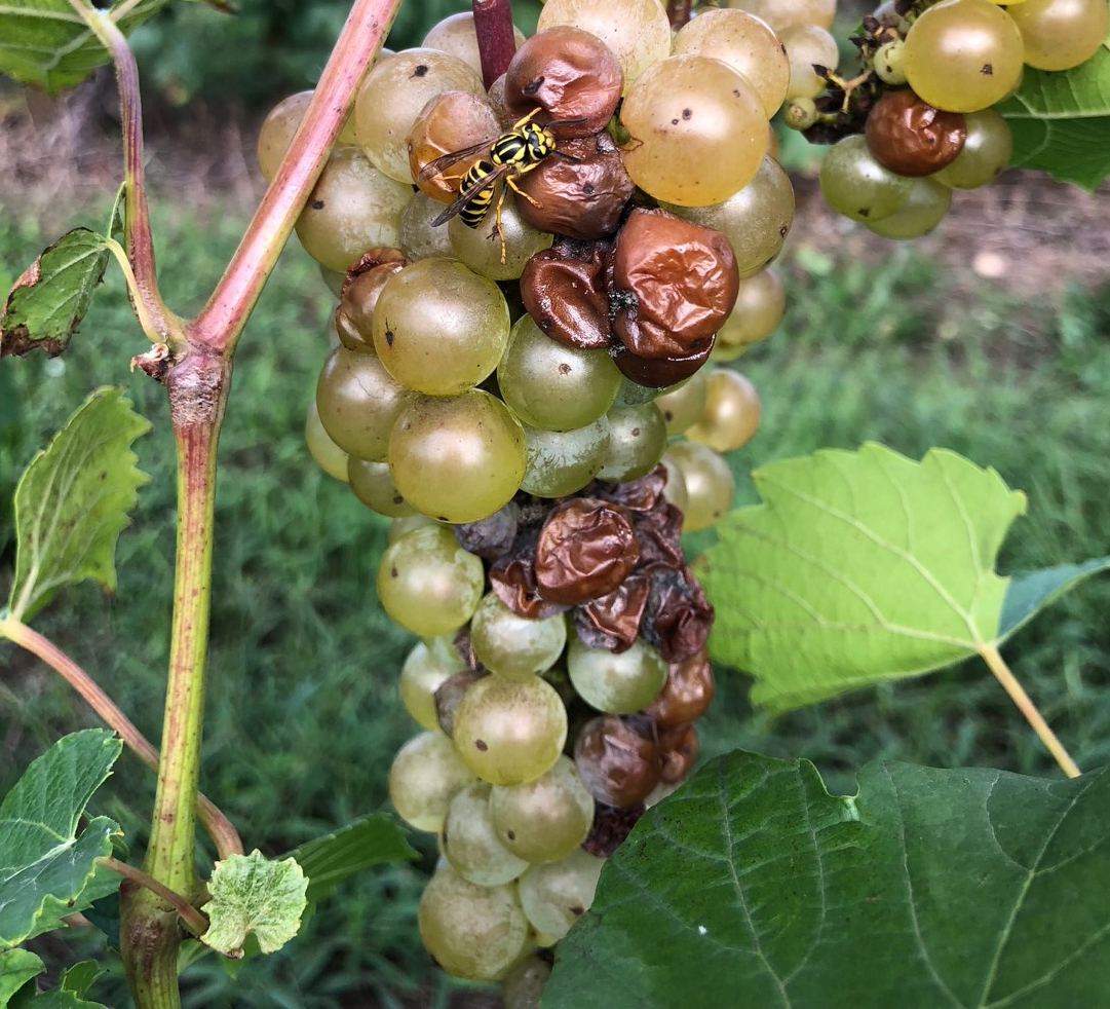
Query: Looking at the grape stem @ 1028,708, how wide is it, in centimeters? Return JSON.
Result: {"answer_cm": 0.2}
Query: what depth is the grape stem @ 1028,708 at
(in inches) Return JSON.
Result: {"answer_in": 8.7}
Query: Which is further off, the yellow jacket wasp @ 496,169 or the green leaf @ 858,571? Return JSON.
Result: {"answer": "green leaf"}
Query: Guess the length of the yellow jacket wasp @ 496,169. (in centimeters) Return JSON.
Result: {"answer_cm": 1.8}
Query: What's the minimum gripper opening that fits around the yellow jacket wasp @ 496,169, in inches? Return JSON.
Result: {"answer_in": 0.3}
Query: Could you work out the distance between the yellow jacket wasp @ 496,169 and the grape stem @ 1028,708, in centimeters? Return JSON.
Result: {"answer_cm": 11.4}
